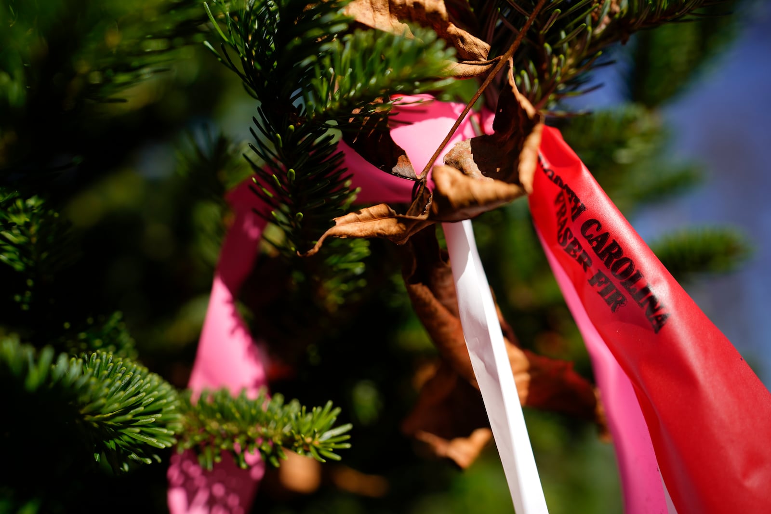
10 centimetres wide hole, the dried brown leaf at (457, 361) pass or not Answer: yes
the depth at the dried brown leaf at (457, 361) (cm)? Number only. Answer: 16.4
